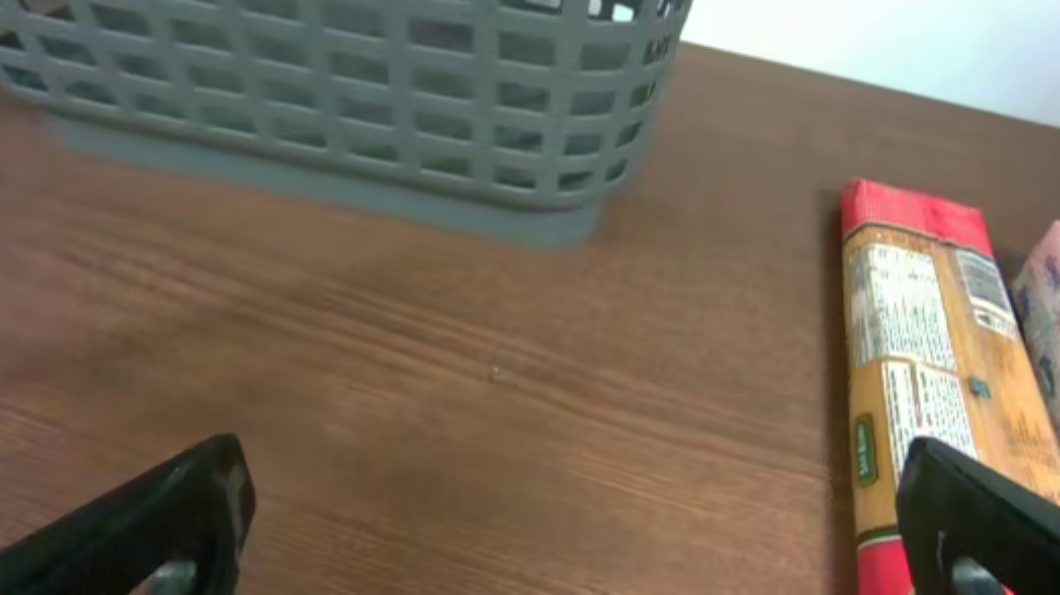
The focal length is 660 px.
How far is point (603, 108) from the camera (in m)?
0.290
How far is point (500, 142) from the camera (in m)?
0.312
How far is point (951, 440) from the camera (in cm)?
25.9
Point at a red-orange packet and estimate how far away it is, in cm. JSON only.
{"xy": [929, 371], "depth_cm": 28.5}
